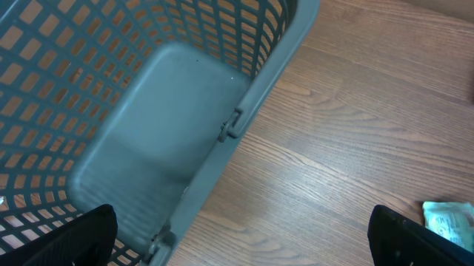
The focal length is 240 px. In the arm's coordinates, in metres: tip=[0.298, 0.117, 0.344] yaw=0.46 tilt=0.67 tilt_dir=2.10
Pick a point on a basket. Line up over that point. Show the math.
Basket: pixel (138, 78)
Spot straight below the gripper: (247, 192)
Gap right in the image ≈ -0.211 m
Gap up in the image ≈ 0.214 m
Image right, in the arm's axes = (cos(yaw), sin(yaw)) = (cos(0.46), sin(0.46)) = (0.896, 0.444)
Image up, in the arm's axes = (-sin(yaw), cos(yaw)) = (-0.444, 0.896)
Move = gap right × image right + gap up × image up = -0.211 × (0.896, 0.444) + 0.214 × (-0.444, 0.896) = (-0.284, 0.098) m
Target = tip + move = (0.298, 0.117) + (-0.284, 0.098) = (0.014, 0.215) m
Length of the move = √((-0.284)² + 0.098²) = 0.300 m
Lined up to begin with (within 0.02 m)? 0.300 ≥ 0.02, so no
